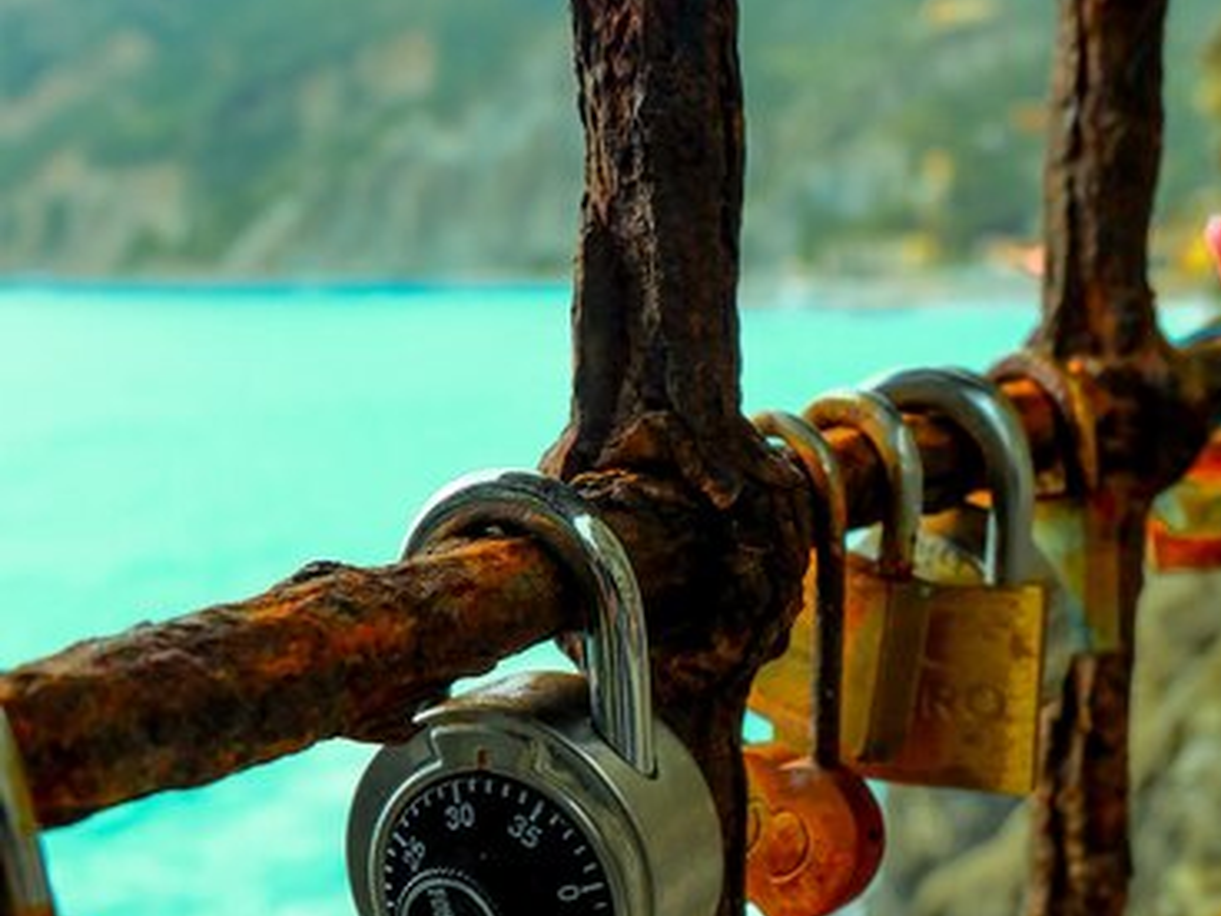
Of the black padlock dial and the rusty padlock at (811, 784), the one with the larger depth is the rusty padlock.
The extra depth of the padlock shackle at (824, 569) over the combination padlock at (539, 811) is 7 cm.
The point at (618, 273) appears at a camera distance of 46 cm.
The depth of the point at (386, 881) is 43 cm.
